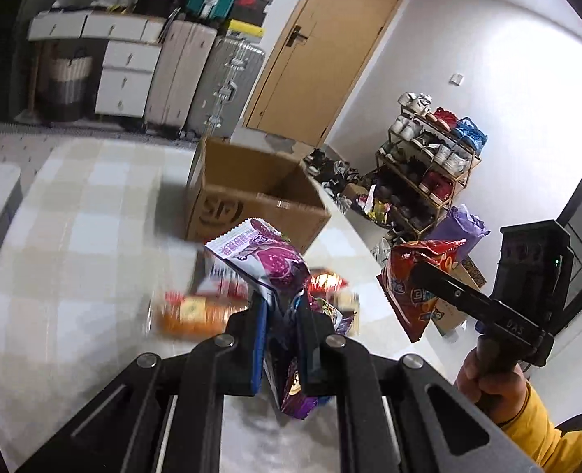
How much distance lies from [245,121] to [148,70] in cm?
137.9

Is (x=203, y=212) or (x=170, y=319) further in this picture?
(x=203, y=212)

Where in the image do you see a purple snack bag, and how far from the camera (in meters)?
(265,258), 0.127 meters

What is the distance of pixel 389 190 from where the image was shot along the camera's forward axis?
2.228 m

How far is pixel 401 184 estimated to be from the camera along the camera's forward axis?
222.0 cm

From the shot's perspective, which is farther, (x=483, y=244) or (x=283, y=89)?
(x=283, y=89)

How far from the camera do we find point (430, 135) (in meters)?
1.877

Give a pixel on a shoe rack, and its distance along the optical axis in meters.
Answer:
(428, 159), 1.884 meters

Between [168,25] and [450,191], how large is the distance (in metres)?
2.535

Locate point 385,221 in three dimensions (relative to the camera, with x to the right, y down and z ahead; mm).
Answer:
(578, -89, 1476)

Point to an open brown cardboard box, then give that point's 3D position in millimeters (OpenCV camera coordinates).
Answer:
(247,199), at (-64, -55, 364)

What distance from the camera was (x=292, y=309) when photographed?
0.110 meters

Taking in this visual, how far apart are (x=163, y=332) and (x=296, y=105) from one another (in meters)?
2.980

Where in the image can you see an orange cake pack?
(193, 312)

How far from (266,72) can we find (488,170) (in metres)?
2.403

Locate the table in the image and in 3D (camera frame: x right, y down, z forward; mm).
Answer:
(82, 236), at (-305, 3, 279)

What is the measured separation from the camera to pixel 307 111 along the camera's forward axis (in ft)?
9.285

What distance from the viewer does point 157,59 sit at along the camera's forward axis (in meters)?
1.310

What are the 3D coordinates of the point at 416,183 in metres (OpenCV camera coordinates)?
(1.103, -0.456, 1.981)

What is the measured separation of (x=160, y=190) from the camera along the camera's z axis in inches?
17.25

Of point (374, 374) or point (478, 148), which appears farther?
point (478, 148)

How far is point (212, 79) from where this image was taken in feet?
5.320
